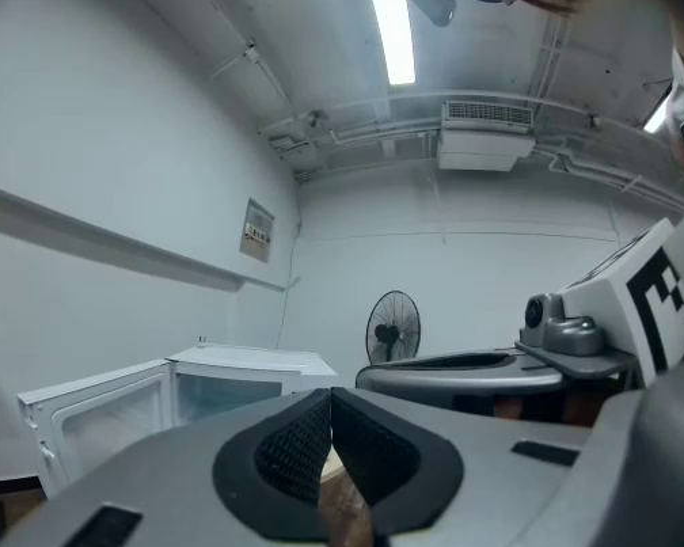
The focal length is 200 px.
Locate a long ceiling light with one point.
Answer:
(383,3)

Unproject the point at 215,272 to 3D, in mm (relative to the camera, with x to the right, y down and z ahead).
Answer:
(-1066, -21, 1544)

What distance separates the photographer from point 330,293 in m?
2.22

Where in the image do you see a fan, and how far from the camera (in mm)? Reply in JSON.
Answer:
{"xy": [392, 329], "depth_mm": 1775}

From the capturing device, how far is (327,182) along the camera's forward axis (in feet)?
8.59

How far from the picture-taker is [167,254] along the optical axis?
1.09 metres

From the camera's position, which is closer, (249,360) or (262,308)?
(249,360)

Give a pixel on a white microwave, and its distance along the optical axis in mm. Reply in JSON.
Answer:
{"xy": [243, 388], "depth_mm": 644}

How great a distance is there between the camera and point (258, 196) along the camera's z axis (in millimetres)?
1888

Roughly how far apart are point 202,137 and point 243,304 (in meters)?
1.46

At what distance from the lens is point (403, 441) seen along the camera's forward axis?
0.06 meters

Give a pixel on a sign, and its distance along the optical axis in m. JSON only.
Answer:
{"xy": [257, 228], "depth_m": 1.891}

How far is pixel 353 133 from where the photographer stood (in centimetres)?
201.5

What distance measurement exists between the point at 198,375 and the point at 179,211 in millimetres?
1206

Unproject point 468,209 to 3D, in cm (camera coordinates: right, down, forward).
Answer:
(142.5, -72.2, 209.6)

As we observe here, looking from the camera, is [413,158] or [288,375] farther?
[413,158]

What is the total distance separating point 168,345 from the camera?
42.93 inches

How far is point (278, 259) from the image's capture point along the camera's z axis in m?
2.23

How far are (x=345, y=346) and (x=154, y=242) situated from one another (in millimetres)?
1847

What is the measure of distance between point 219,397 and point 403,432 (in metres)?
0.83

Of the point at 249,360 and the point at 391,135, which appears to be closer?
the point at 249,360
